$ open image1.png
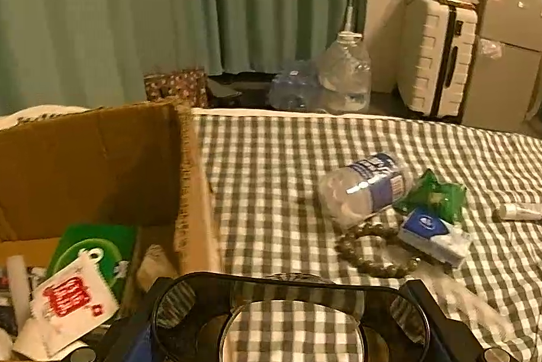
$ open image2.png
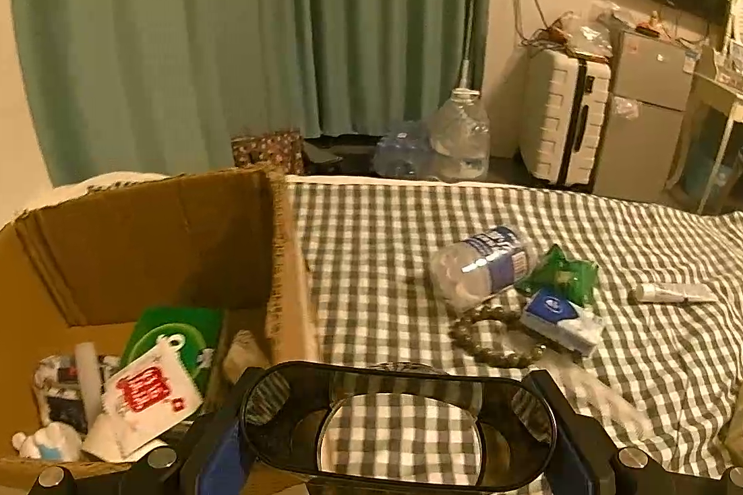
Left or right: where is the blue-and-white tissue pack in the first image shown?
Right
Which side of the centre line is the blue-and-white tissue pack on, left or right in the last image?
Right
